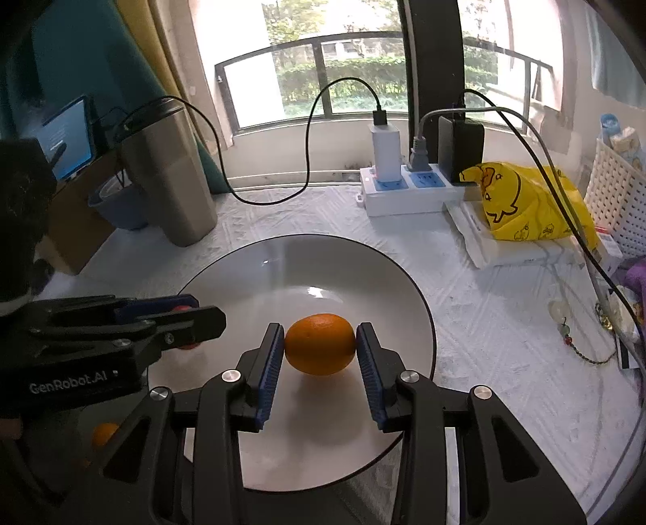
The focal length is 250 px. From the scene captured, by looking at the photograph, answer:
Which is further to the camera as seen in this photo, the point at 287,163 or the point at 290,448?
the point at 287,163

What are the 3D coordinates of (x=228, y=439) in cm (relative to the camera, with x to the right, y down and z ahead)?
(-2.4, 4.6, 5.1)

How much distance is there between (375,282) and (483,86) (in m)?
1.942

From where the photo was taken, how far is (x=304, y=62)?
4.153 ft

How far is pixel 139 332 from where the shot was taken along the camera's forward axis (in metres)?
0.080

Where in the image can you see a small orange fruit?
[104, 433]

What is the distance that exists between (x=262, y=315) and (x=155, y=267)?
0.170 meters

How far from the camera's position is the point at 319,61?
1.244m

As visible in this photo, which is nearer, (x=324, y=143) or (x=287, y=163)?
(x=324, y=143)

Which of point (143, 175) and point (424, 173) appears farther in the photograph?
point (424, 173)

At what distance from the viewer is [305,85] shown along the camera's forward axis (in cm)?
139.1

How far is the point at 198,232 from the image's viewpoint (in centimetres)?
26.4

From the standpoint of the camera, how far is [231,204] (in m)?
0.319

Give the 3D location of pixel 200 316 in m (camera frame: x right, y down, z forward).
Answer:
(-0.063, 0.028, 0.119)

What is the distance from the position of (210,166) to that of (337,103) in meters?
1.554

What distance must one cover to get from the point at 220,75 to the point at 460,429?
2.072 meters

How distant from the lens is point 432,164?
0.850 ft

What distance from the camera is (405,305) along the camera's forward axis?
0.457ft
